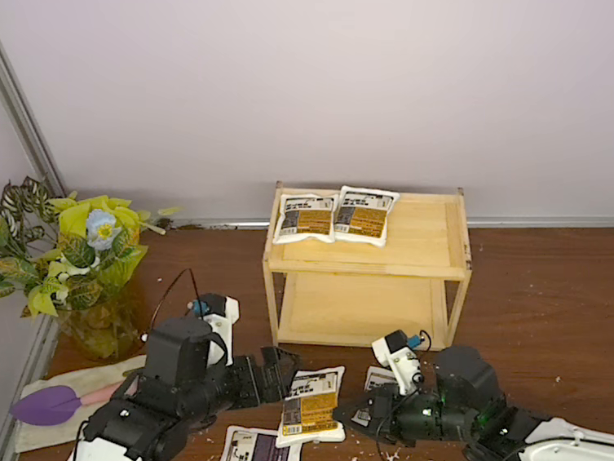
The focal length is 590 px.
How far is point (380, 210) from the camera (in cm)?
93.3
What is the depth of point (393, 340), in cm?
80.7
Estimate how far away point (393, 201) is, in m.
0.95
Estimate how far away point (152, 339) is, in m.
0.61
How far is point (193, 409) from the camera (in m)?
0.65
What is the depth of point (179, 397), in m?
0.61
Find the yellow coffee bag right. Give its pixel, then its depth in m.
(303, 216), 0.936 m
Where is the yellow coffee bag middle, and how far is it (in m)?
(362, 214), 0.930 m
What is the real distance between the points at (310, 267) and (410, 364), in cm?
21.6
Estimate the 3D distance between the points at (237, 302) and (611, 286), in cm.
76.7
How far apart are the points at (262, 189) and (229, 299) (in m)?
0.29
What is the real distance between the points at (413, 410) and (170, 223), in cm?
76.2
